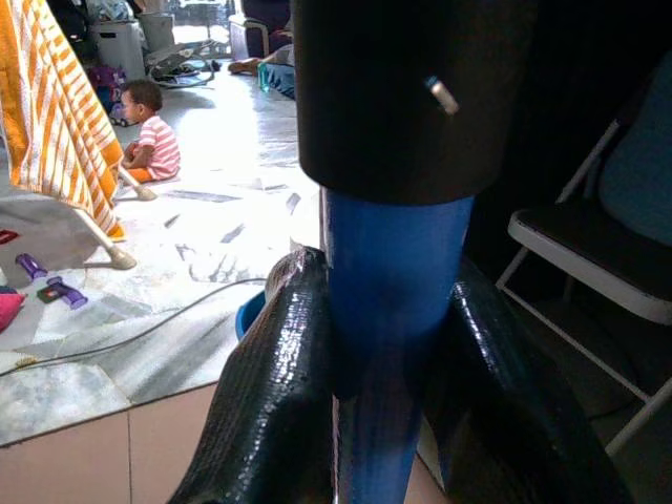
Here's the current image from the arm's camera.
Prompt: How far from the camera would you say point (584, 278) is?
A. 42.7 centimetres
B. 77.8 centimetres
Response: B. 77.8 centimetres

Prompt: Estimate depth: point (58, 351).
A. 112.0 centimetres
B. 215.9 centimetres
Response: A. 112.0 centimetres

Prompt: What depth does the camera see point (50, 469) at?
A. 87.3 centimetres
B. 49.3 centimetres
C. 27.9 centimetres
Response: A. 87.3 centimetres

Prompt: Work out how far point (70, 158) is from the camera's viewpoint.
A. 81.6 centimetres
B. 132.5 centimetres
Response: B. 132.5 centimetres

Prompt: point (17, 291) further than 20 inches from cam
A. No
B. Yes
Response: B. Yes

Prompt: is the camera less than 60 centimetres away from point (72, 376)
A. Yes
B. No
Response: B. No

